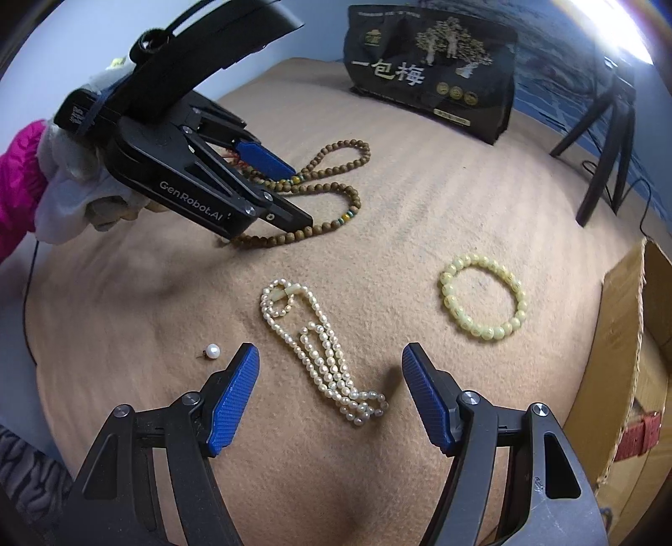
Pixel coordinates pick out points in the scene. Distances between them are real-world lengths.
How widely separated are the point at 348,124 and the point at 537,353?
0.280 metres

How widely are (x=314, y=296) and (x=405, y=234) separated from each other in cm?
7.4

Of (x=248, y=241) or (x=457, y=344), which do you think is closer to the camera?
(x=457, y=344)

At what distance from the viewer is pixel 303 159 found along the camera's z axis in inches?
8.80

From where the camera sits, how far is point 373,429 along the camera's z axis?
0.110 m

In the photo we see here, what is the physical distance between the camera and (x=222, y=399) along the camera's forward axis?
0.247 ft

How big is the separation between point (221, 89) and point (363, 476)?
1.940ft

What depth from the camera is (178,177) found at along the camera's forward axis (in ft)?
0.282

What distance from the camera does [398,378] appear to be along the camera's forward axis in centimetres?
12.1

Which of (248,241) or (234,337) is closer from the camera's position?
(234,337)

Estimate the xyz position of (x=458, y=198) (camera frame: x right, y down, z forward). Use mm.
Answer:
(101, -64, 180)

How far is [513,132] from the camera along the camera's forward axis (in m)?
0.239

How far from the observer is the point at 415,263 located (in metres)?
0.155

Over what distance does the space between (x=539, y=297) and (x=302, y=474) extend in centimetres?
17.7

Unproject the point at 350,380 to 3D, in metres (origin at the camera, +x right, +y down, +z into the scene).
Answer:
(0.010, 0.051, 0.122)

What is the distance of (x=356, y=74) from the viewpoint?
28.2 centimetres

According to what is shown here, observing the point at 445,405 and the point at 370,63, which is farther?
the point at 370,63

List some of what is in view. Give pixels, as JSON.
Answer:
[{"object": "pearl strand", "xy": [324, 349]}]
